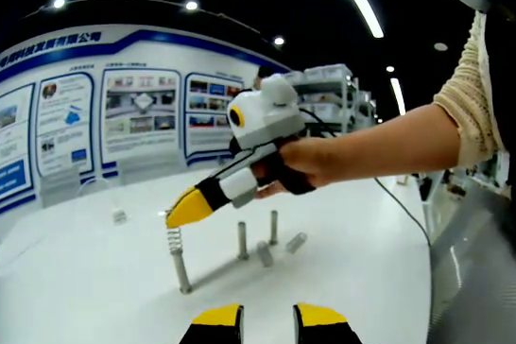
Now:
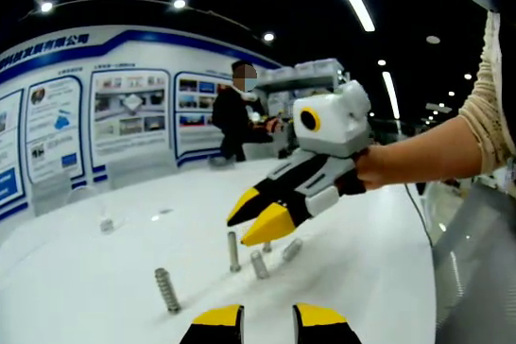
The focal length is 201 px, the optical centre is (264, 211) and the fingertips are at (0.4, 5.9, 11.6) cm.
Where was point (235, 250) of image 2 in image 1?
[244, 240]
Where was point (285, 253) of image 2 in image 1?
[290, 246]
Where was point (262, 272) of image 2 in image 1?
[268, 261]
